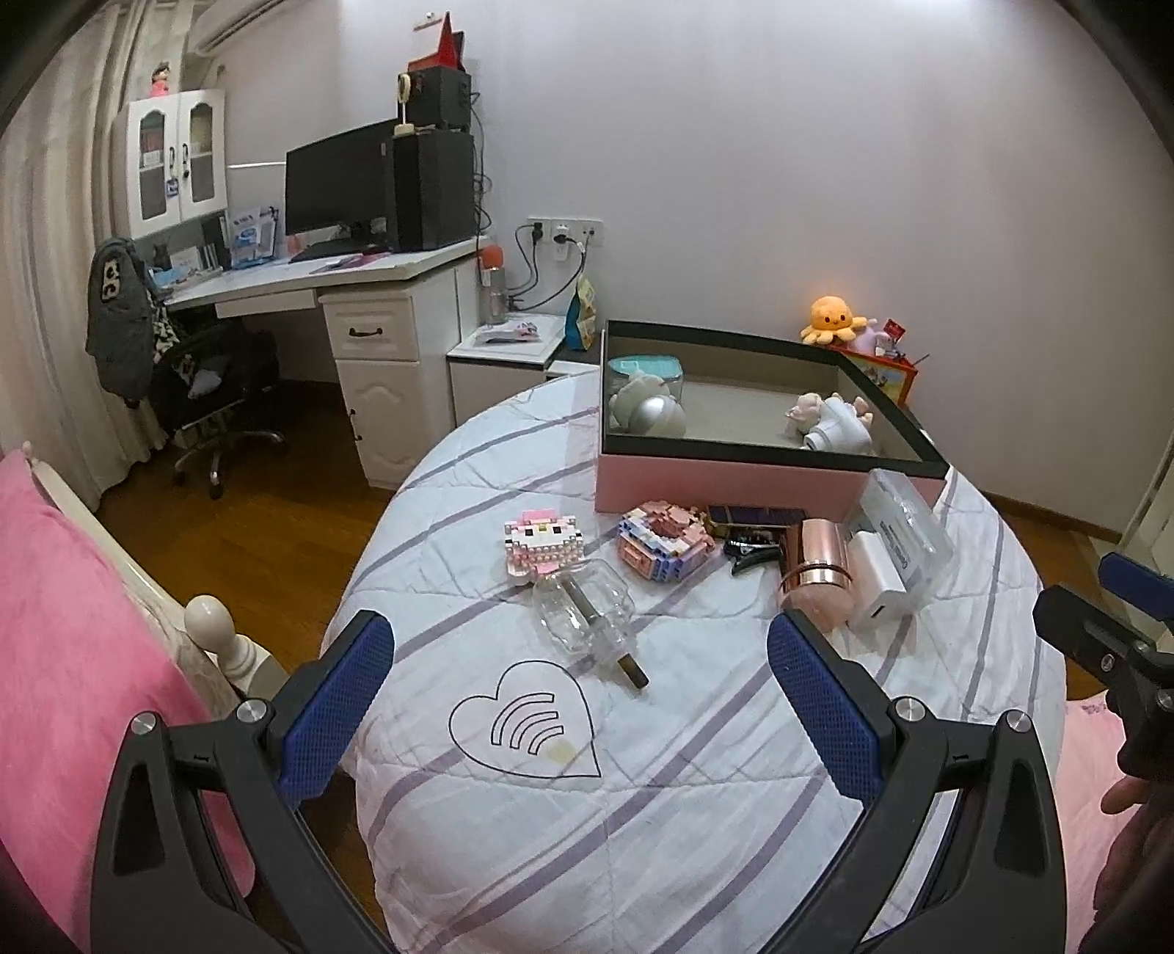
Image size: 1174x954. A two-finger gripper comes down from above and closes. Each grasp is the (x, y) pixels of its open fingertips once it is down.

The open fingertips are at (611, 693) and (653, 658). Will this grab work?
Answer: Yes

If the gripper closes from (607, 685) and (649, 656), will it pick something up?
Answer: Yes

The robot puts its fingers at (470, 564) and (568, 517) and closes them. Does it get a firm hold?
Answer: No

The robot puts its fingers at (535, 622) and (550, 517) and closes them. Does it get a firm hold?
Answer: No

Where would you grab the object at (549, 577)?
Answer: [[481, 561], [608, 561]]

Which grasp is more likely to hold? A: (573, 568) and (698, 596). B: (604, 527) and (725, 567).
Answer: B

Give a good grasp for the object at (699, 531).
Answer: [[601, 533], [728, 561]]

